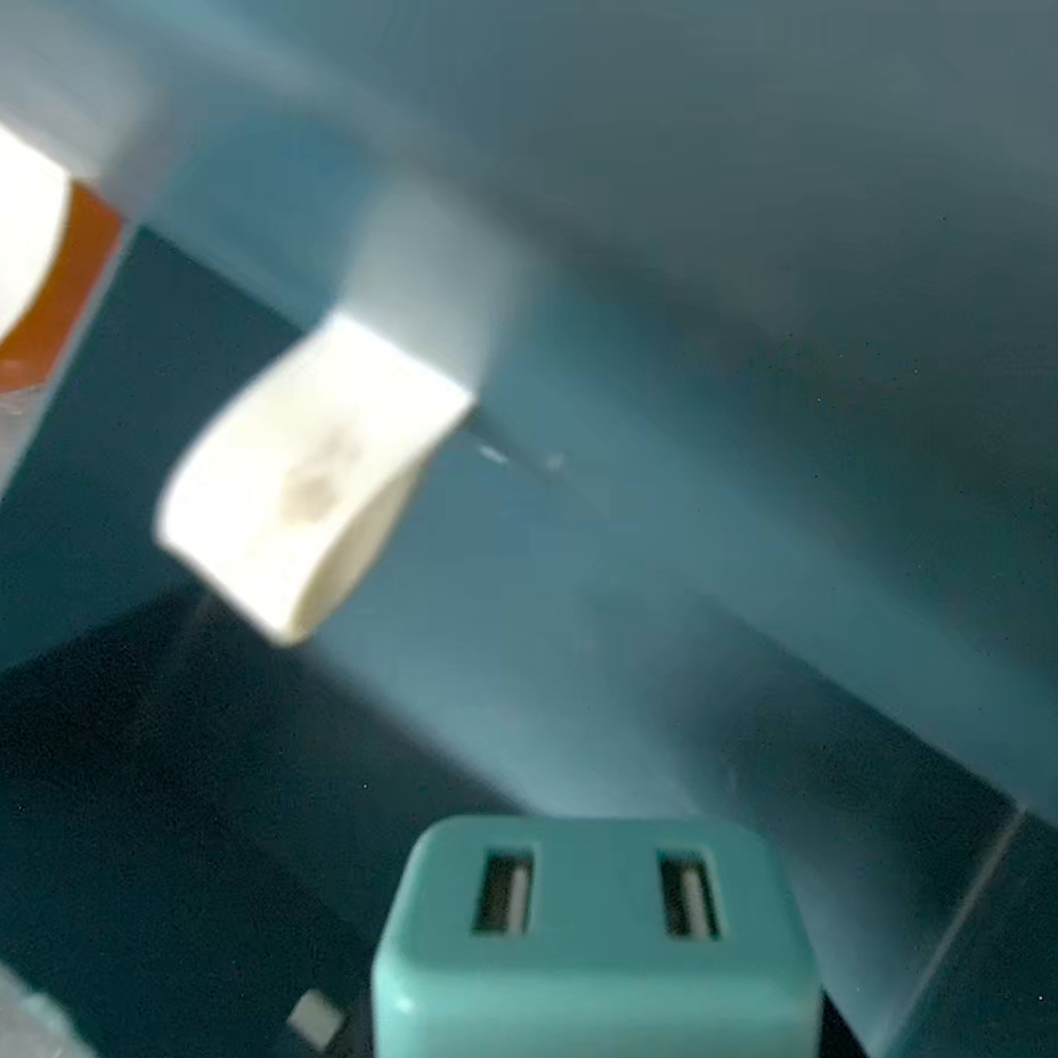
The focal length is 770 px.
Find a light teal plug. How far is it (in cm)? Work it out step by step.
Location: (599, 992)
Opposite edges: (374, 1043), (816, 1043)
Size in pixels = 816 - 374 = 442 px
True size ≈ 3.7 cm
Distance = focal length · true size / size in pixels = 770 · 3.7 / 442 = 6.4 cm
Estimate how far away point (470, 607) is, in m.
0.171
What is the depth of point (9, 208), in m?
0.294
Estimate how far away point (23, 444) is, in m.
0.134
